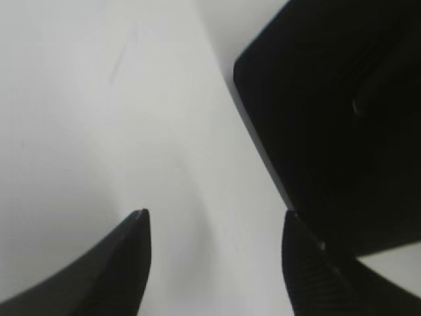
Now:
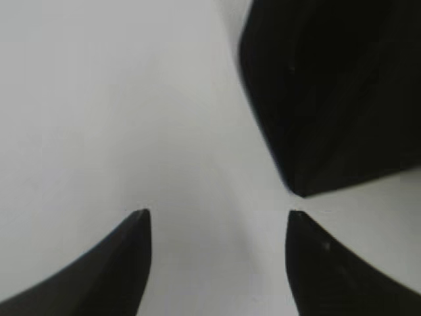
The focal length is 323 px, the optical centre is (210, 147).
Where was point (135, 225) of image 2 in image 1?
on the gripper
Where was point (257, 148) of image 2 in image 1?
[254, 214]
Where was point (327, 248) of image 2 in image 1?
on the gripper
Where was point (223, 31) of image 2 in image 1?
[193, 64]
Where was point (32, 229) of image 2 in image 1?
out of view
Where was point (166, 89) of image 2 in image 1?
[126, 137]
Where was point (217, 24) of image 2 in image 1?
[184, 54]
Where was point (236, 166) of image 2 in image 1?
[231, 242]
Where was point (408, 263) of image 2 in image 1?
out of view
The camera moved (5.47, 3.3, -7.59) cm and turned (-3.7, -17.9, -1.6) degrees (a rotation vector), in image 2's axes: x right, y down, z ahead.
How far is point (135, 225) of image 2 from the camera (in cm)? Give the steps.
Same point in image 1: it moves with the camera, so can't triangulate
Depth: about 10.2 cm
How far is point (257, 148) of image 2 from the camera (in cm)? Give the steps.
Same point in image 1: (254, 214)
Lens distortion: small
With the camera's turn undone = (254, 214) rotated by (3.7, 17.9, 1.6) degrees = (362, 201)
Parallax in x = 362 - 257 = 105 px
Pixels from centre = 362 - 210 = 152 px
Depth = (focal length * move right - pixels from centre * move ahead) / parallax = (323 * 5.47 - 152 * (-7.59)) / 105 = (1766.81 - (-1153.68)) / 105 = 2920.49 / 105 = 27.8 cm
